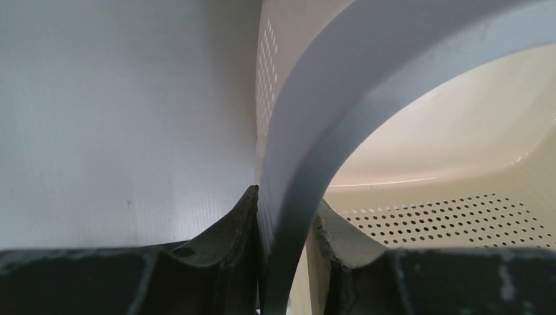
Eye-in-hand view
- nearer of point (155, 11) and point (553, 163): point (155, 11)
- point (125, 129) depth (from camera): 30.7cm
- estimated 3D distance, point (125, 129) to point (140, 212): 8.7cm
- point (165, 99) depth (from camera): 31.1cm
